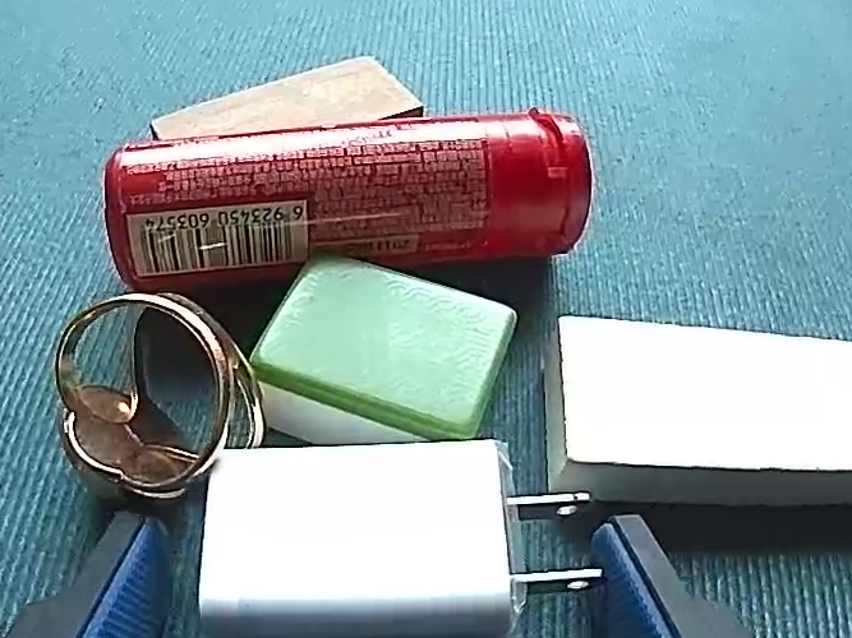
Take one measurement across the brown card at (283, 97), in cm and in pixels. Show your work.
Physical size: about 5.4 cm
Endpoints: (183, 107), (406, 87)
Apparent size = sqrt((406 - 183)^2 + (107 - 87)^2) = 224 px
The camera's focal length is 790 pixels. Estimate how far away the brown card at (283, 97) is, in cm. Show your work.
Depth = focal length * physical size / apparent size = 790 * 5.4 / 224 = 19.0 cm
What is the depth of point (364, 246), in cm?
14.2
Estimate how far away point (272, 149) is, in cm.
13.7
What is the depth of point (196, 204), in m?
0.13
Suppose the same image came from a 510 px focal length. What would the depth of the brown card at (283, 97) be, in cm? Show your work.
Depth = focal length * physical size / apparent size = 510 * 5.4 / 224 = 12.3 cm
